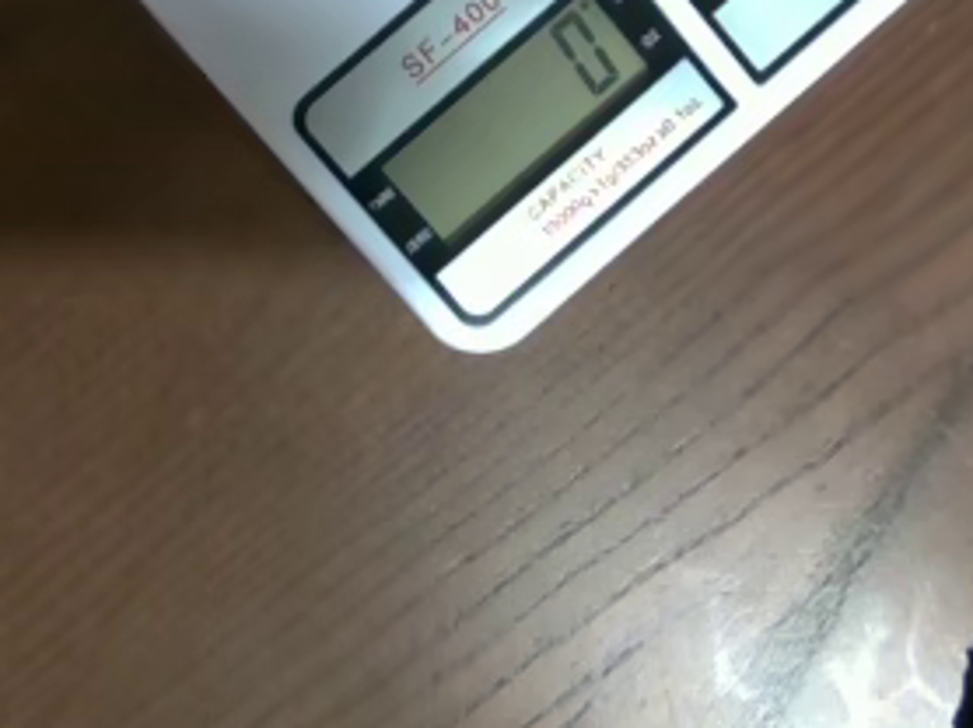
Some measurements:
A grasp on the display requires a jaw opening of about 1.9 centimeters.
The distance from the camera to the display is 21.7 centimeters.
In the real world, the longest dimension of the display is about 5.1 centimeters.
